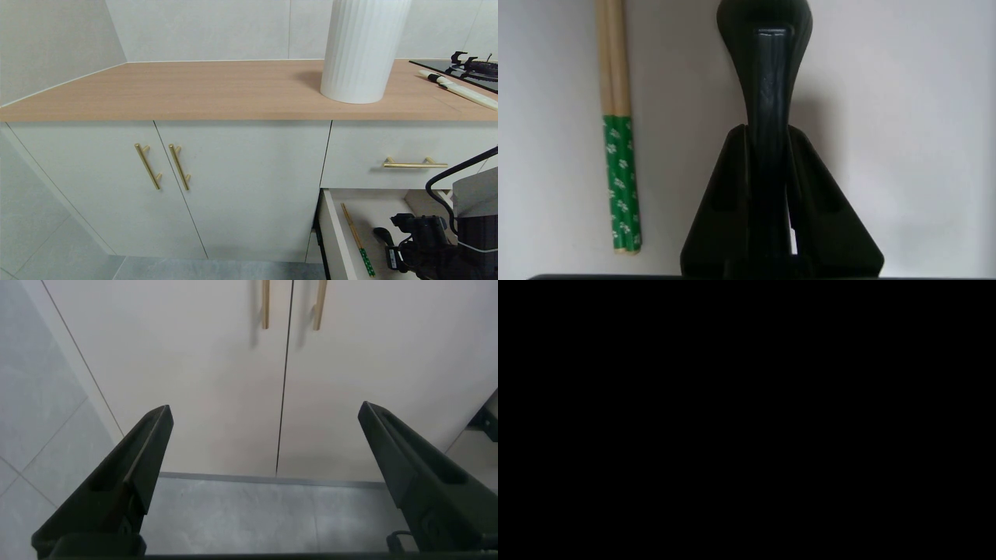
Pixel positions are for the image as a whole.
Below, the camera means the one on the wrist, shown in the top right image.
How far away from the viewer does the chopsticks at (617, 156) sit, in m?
0.137
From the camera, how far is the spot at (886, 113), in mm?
153
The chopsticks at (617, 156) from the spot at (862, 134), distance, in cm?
14.0
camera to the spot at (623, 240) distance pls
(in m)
0.139
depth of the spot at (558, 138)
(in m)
0.141
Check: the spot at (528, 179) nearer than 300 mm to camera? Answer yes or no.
Yes
